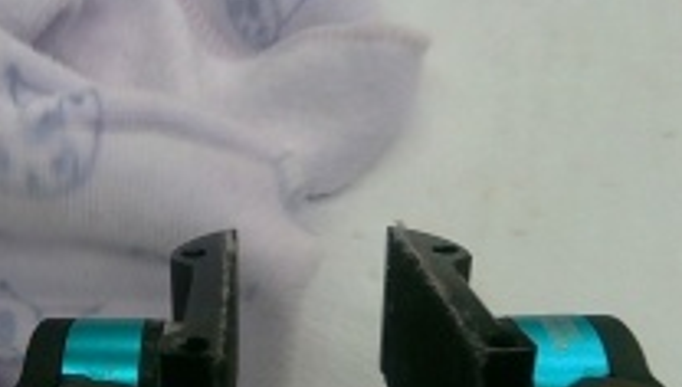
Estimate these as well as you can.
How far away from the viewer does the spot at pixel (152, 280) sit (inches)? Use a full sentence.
In this image, the depth of the spot at pixel (152, 280) is roughly 5.3 inches.
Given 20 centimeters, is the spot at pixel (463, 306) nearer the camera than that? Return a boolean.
true
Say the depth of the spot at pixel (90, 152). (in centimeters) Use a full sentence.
Looking through the camera, the spot at pixel (90, 152) is about 12.6 centimeters away.
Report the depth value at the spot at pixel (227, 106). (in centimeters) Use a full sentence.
Looking through the camera, the spot at pixel (227, 106) is about 17.3 centimeters away.
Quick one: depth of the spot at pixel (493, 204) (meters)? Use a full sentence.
The estimated depth of the spot at pixel (493, 204) from the camera is 0.189 meters.
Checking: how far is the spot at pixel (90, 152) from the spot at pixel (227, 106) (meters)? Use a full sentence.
A straight line from the spot at pixel (90, 152) to the spot at pixel (227, 106) would be 0.052 meters long.
